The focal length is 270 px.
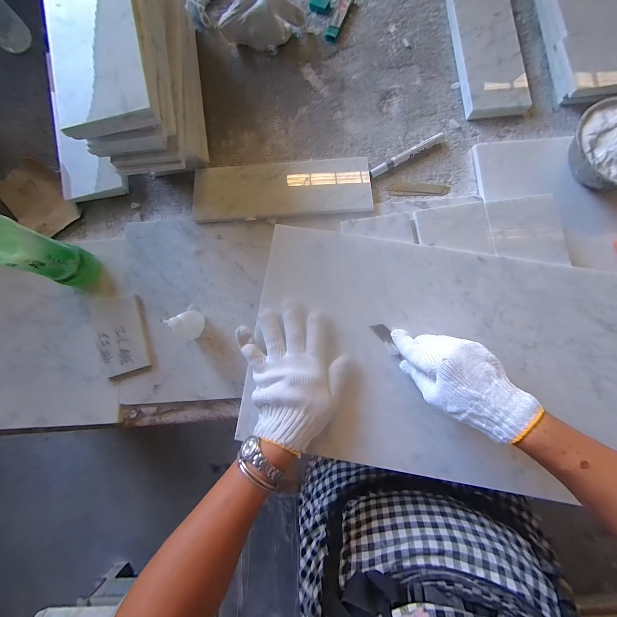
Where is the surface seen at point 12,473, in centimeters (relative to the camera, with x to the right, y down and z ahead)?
(-124.5, 69.5, 112.4)

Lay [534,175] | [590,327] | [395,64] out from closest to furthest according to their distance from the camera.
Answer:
[590,327] → [534,175] → [395,64]

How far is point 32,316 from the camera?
0.427 metres

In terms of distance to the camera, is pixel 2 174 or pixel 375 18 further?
pixel 375 18

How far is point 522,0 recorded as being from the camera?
19.74 inches

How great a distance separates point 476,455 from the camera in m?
0.344

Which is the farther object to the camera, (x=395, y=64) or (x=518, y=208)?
(x=395, y=64)

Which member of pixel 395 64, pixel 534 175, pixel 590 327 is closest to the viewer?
pixel 590 327

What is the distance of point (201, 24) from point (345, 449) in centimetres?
76.9

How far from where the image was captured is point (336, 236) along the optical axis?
0.383 metres

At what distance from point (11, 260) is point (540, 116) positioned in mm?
829

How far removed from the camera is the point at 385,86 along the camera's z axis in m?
0.491

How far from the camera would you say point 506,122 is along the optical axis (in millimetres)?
472

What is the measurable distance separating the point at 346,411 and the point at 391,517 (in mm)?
162

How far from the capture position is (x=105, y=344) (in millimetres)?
420

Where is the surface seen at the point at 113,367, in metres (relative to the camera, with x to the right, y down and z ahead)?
(-0.304, 0.091, 0.416)

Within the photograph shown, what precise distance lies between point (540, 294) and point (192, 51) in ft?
2.260

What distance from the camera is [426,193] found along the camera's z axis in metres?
0.458

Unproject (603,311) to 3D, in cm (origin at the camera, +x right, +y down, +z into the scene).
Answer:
(39.8, 0.4, 36.0)

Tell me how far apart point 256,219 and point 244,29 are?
1.122ft

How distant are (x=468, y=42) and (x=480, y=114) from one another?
13.3 cm

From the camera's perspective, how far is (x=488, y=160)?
455 millimetres

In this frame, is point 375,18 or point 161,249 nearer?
point 161,249
